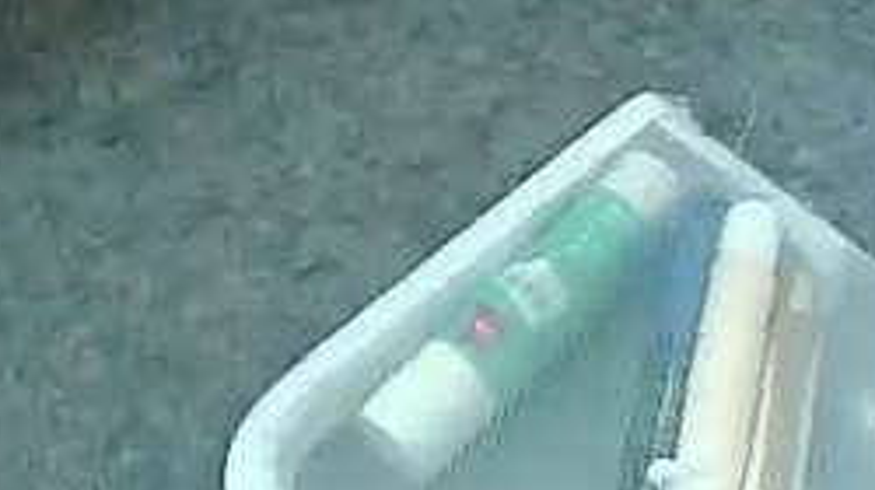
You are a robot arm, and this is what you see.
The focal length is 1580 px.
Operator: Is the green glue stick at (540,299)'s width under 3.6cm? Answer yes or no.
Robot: Yes.
